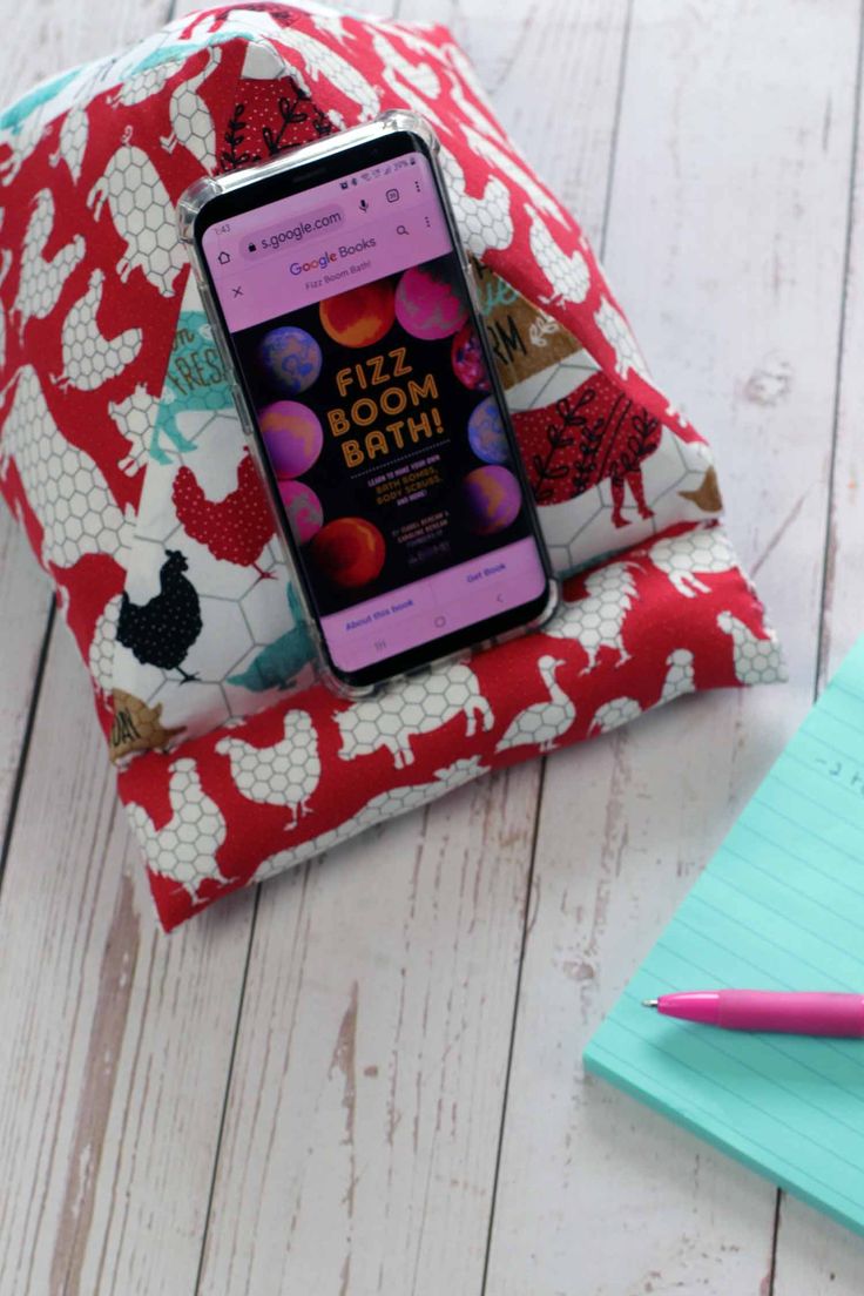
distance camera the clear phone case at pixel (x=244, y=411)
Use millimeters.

That's 566 mm.

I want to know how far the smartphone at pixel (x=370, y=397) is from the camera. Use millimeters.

Roughly 574 mm.

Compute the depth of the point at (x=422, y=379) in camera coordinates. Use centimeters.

The camera is 57.7 cm from the point at (x=422, y=379).

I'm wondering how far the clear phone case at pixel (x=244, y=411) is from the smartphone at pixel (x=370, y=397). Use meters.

About 0.034 m apart.

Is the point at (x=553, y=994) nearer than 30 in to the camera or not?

Yep.

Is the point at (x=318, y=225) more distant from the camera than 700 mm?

Nope.

